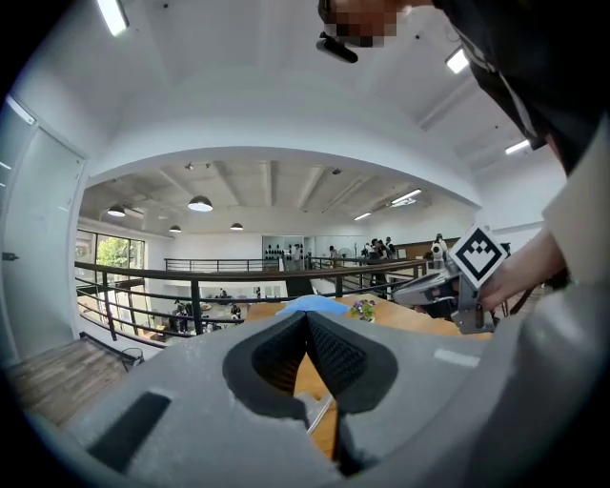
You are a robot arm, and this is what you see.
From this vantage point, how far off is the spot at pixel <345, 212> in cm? About 661 cm
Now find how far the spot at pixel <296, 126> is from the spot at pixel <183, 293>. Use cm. About 828 cm
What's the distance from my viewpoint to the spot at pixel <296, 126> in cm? About 133 cm
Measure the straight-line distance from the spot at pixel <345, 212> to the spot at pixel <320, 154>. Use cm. About 553 cm
